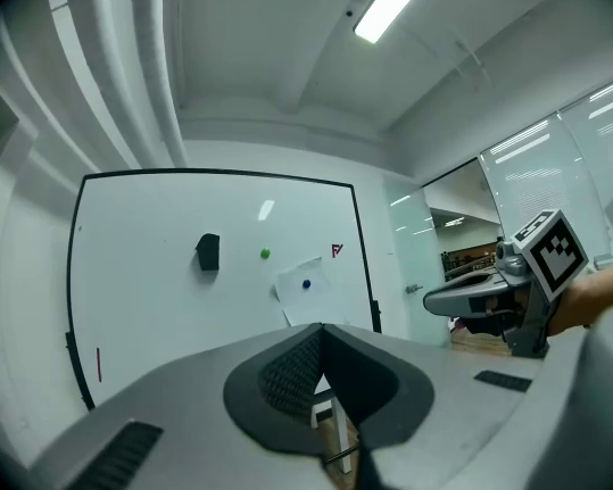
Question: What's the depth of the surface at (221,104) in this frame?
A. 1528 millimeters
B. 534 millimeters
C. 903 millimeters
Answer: A

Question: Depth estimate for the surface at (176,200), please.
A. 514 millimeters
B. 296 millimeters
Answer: A

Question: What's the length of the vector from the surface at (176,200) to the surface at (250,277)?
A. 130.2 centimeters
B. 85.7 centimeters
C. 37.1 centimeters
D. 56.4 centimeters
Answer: C

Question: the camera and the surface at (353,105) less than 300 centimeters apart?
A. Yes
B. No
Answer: A

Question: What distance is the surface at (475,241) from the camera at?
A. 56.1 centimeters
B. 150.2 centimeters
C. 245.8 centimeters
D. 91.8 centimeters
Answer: C

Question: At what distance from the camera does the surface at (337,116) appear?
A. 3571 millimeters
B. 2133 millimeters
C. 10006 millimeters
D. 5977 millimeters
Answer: B

